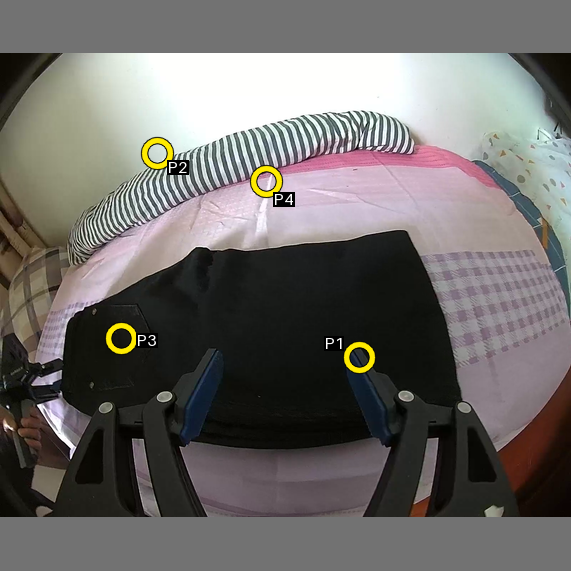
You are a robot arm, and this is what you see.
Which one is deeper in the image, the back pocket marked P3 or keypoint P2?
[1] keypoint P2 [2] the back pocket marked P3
[1]

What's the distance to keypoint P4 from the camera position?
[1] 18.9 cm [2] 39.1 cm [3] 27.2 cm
[2]

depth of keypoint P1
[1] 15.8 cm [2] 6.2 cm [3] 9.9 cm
[3]

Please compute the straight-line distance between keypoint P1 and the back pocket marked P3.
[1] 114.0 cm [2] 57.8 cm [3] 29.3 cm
[3]

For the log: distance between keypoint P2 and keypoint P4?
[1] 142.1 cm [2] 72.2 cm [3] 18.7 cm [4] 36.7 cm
[4]

